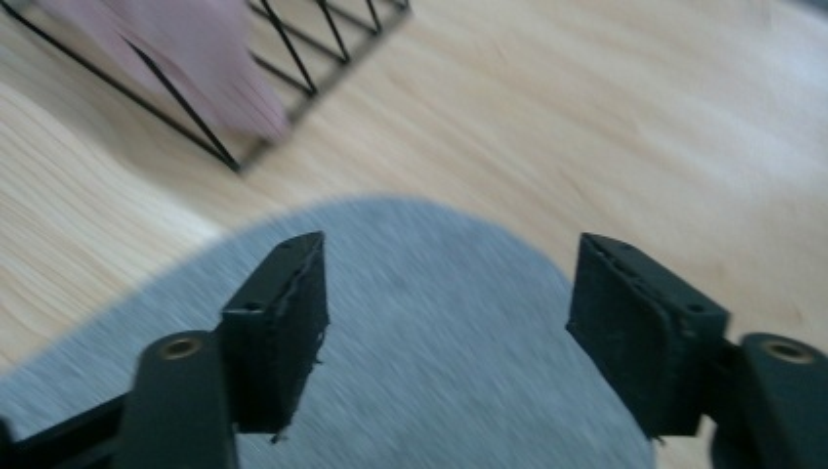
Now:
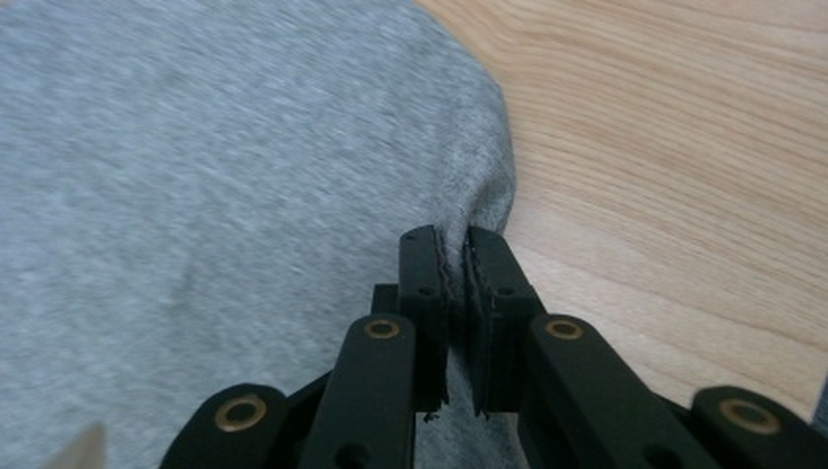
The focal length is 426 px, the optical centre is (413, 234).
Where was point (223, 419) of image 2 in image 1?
on the gripper
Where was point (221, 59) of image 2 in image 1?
[432, 278]
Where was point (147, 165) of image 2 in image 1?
[378, 341]
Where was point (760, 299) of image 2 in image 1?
out of view
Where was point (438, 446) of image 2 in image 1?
out of view
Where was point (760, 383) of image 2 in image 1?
out of view
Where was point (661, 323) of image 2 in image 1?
out of view
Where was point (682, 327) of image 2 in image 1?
out of view
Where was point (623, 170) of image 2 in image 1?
hidden
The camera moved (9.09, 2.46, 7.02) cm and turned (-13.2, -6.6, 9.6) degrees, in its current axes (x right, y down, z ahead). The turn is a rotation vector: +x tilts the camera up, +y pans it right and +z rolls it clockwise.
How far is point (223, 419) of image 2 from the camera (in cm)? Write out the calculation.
In image 1: it moves with the camera, so can't triangulate
Depth by eye ≈ 5.5 cm
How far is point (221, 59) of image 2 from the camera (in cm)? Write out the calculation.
In image 1: (432, 278)
Lens distortion: small
With the camera's turn undone = (432, 278) rotated by (13.2, 6.6, -9.6) degrees = (481, 172)
Shift in x = 481 - 221 = 260 px
Pixels from centre = 481 - 413 = 68 px
Depth = (focal length * move right - pixels from centre * move ahead) / shift = (426 * 9.09 - 68 * 7.02) / 260 = (3872.34 - 477.36) / 260 = 3394.98 / 260 = 13.1 cm
